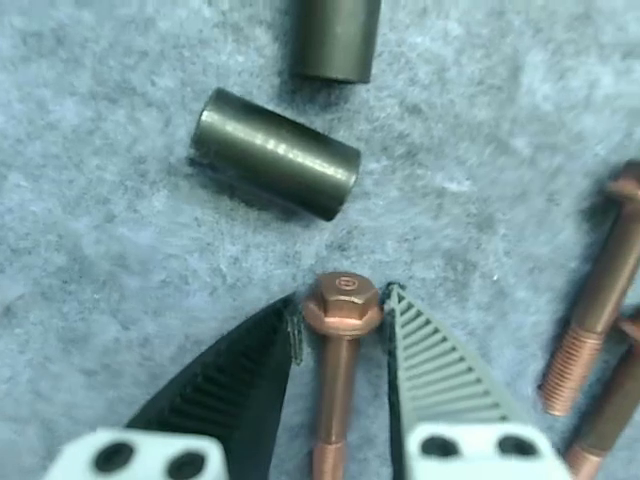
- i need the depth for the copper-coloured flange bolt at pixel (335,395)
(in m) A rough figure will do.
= 0.12
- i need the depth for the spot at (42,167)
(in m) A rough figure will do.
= 0.10
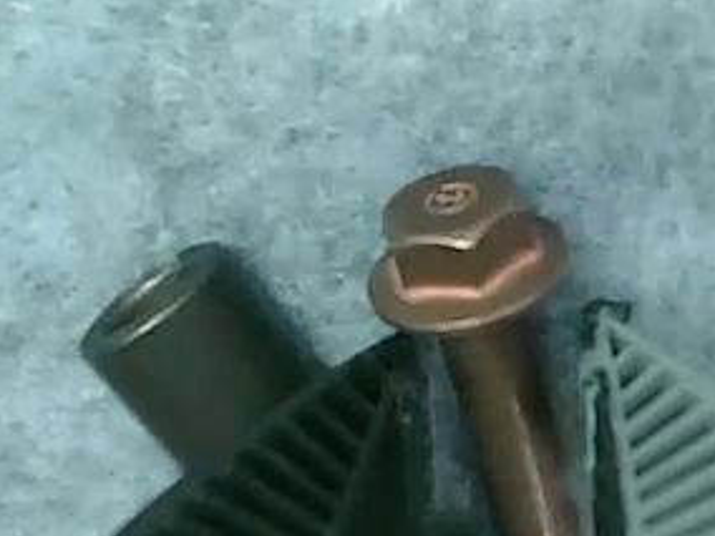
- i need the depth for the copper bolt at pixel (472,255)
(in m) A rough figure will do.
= 0.11
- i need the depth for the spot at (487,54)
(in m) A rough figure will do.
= 0.11
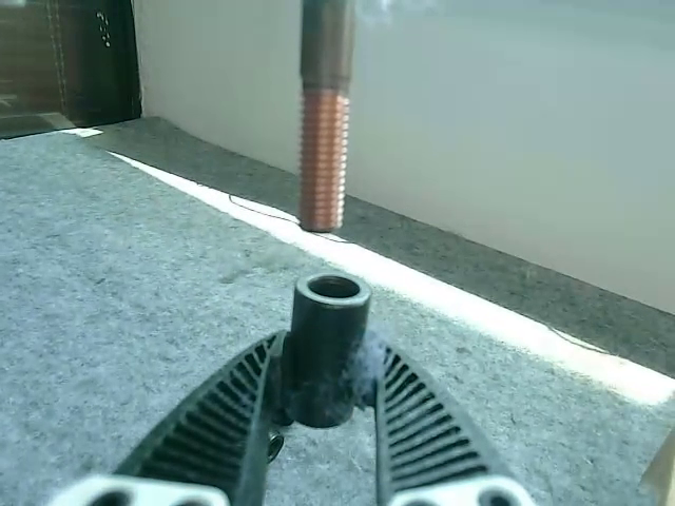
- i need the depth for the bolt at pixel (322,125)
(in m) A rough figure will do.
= 0.09
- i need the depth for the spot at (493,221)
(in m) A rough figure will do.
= 0.49
